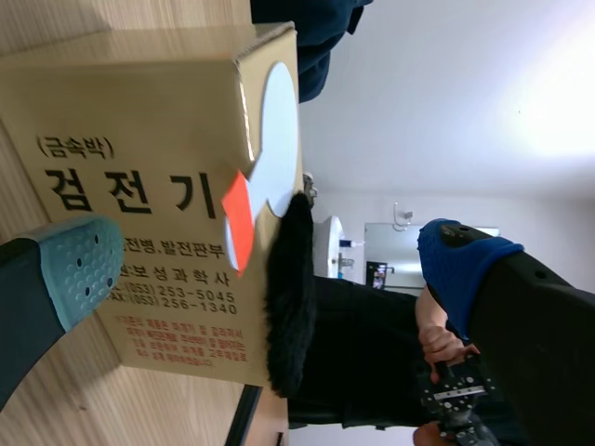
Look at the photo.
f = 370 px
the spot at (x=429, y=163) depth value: 6 ft
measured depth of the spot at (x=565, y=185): 7 ft
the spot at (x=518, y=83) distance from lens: 4 ft
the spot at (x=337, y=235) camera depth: 8 ft
